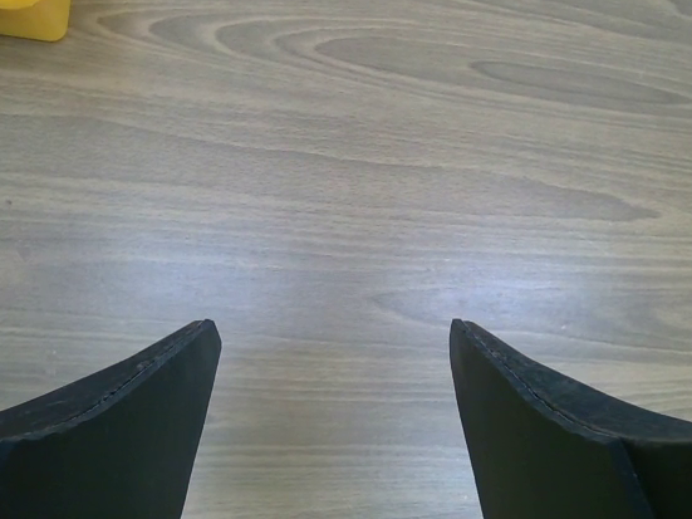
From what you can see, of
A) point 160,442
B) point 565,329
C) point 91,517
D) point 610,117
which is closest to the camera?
point 91,517

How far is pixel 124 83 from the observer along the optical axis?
27.1cm

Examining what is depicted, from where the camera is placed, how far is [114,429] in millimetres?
86

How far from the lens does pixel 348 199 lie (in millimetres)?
280

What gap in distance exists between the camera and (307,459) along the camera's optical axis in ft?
0.840

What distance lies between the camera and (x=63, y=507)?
0.231 feet

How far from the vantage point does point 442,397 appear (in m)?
0.271

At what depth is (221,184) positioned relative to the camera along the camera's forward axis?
0.271 m

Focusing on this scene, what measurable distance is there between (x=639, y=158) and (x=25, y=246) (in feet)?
1.188

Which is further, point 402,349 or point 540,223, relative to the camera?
point 540,223

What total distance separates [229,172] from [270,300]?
0.243ft

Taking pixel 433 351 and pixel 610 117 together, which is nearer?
pixel 433 351

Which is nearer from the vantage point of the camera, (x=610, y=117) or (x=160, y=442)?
(x=160, y=442)

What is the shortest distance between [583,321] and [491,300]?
60 mm

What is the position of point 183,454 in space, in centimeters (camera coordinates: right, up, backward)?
(-4.0, -4.8, -12.1)

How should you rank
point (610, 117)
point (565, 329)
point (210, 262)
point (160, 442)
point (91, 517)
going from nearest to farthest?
point (91, 517) → point (160, 442) → point (210, 262) → point (565, 329) → point (610, 117)

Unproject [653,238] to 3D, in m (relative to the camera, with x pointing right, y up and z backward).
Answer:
(0.194, 0.013, -0.306)

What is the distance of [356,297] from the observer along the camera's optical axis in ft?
0.894

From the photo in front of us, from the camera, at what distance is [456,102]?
0.980 feet

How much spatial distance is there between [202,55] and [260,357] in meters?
0.171

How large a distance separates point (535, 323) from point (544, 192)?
80 millimetres

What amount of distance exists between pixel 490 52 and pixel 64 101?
248mm

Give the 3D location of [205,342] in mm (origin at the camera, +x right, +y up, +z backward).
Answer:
(-40, -24, -140)
